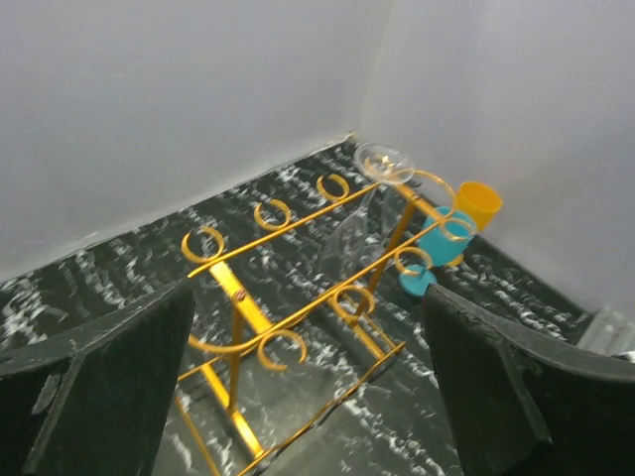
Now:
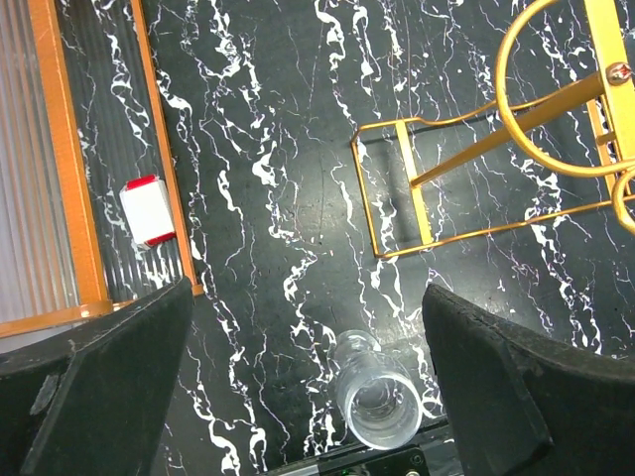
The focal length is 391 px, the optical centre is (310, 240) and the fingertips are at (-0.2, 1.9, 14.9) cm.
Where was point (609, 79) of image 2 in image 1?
[237, 299]
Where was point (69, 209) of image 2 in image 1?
out of view
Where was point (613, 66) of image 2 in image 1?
[236, 293]
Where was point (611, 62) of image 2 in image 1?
[234, 291]
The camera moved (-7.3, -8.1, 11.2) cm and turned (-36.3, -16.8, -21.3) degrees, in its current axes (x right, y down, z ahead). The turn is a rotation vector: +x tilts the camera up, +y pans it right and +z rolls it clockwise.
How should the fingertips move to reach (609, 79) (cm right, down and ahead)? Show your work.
Same point in image 1: (237, 299)
Lens distortion: small
With the camera's turn undone = (237, 299) rotated by (36.3, 16.8, 21.3) degrees = (385, 27)
Parallax in x = 385 - 609 = -224 px
Pixels from centre = 385 - 310 = 75 px
Depth = (focal length · move right - pixels from centre · move ahead) / parallax = (391 · (-7.3) - 75 · 11.2) / (-224) = (-2854.3 - 840) / (-224) = -3694.3 / (-224) = 16.5 cm
Right of the camera ≈ 12.9 cm
Down from the camera ≈ -6.9 cm
Offset = (right, down, depth) - fingertips = (12.9, -6.9, 16.5) - (-0.2, 1.9, 14.9) = (13.1, -8.8, 1.6) cm
Would the fingertips close on that exact spot? no
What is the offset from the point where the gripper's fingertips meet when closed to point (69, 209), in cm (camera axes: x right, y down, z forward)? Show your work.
Same point in image 1: out of view, so can't triangulate
Estimated depth ≈ 32.2 cm
Right of the camera ≈ -20.1 cm
Down from the camera ≈ -2.6 cm
Offset = (right, down, depth) - fingertips = (-20.1, -2.6, 32.2) - (-0.2, 1.9, 14.9) = (-19.9, -4.5, 17.3) cm
Would the fingertips close on that exact spot? no
